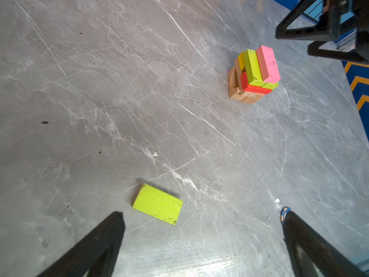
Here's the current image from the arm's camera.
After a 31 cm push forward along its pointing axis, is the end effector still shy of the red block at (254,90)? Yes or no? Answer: No
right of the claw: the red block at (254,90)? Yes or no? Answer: Yes
